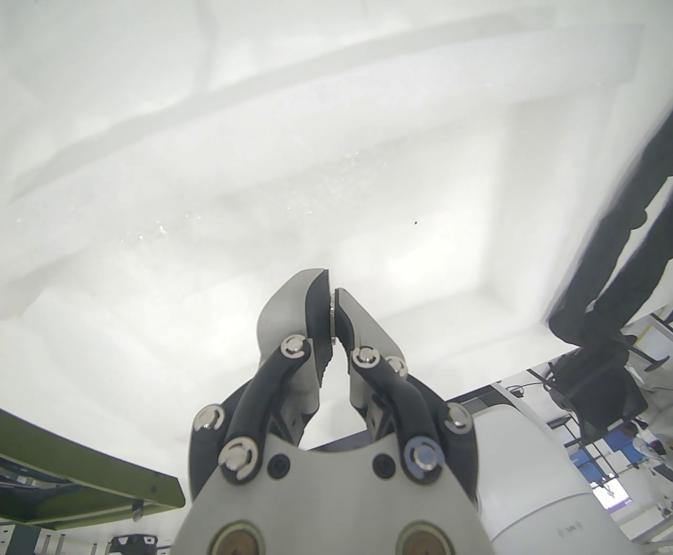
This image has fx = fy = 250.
> For my depth test, please say which of the surface at (260, 65) and the white foam tray at (367, 157) is the farther object. Return JSON.
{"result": "white foam tray at (367, 157)"}
> Estimate the true distance between the surface at (166, 119) and the surface at (486, 510). Give it in m. Return JSON.
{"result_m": 0.637}
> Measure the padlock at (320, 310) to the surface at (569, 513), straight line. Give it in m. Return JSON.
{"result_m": null}
> Farther one, the surface at (561, 292) or the surface at (145, 331)? Return JSON.
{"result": "surface at (561, 292)"}
